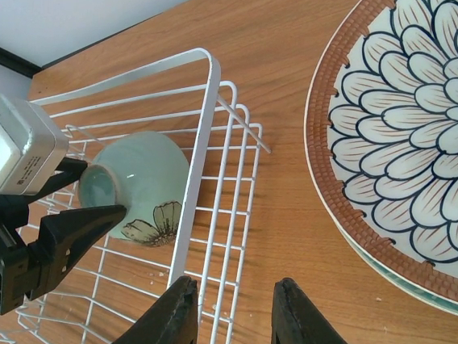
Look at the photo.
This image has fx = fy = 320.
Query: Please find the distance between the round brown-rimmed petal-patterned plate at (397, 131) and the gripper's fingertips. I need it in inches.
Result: 6.1
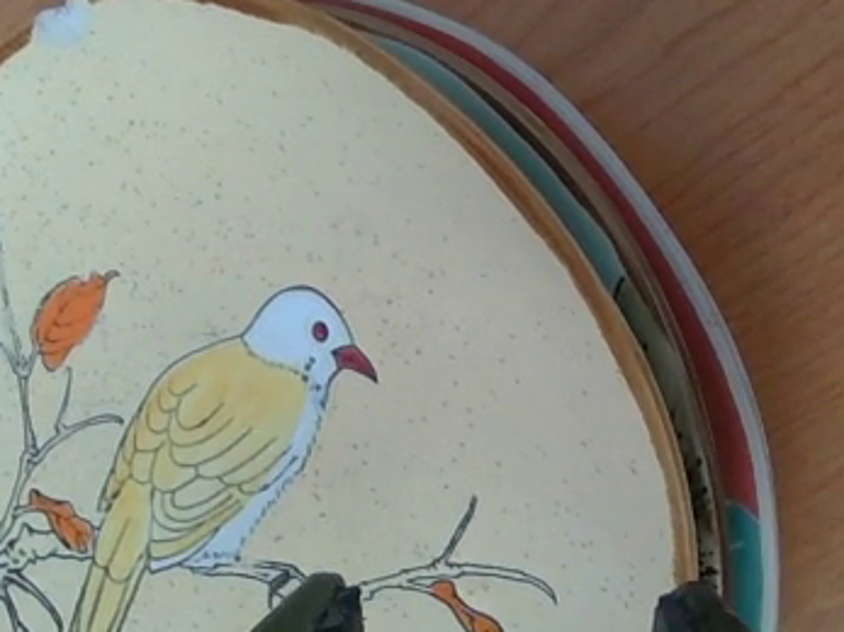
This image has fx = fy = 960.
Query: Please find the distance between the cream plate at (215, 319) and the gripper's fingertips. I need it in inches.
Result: 4.3
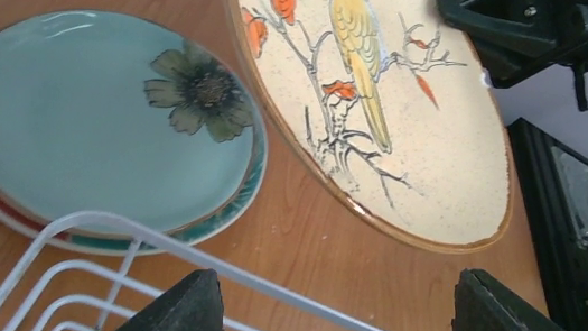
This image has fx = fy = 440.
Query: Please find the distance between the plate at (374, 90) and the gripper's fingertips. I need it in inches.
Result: 4.9
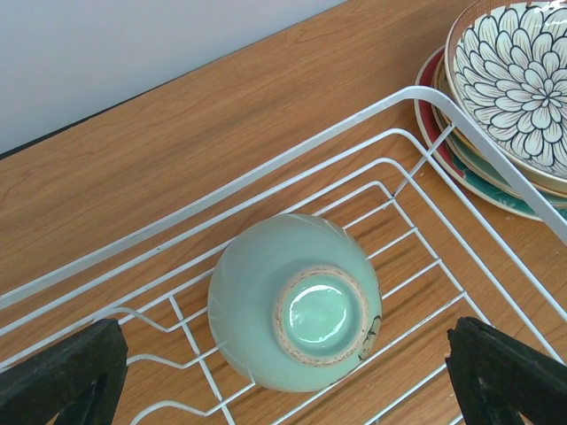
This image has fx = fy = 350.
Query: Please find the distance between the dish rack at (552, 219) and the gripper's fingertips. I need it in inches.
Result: 6.6
